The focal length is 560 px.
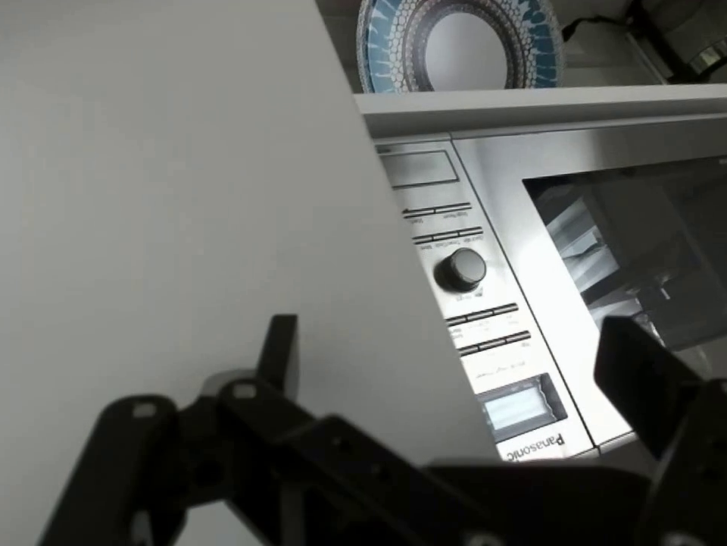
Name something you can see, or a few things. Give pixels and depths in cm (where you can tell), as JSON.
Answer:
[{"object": "door", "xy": [155, 189]}, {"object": "steel microwave", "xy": [496, 280], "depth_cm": 42.9}]

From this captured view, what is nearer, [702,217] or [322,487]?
[322,487]

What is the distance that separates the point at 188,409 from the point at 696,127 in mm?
640

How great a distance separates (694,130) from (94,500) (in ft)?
2.168

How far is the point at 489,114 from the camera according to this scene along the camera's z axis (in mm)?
483

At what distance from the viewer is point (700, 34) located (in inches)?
50.94

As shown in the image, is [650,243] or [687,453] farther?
[650,243]

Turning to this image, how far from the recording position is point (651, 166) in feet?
1.790

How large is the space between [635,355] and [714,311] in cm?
43.3

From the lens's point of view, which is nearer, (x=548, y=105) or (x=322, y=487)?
(x=322, y=487)

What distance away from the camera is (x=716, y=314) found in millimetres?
501

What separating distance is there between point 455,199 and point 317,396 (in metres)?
0.298

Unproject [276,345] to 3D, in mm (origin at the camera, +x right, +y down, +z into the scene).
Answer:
(-21, 18, 135)

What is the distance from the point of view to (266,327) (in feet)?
0.607

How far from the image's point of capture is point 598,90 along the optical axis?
0.546m

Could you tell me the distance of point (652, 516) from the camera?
0.075 meters

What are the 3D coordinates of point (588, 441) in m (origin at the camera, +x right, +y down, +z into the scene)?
(0.159, 0.120, 0.400)

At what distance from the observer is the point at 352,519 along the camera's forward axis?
0.265 feet
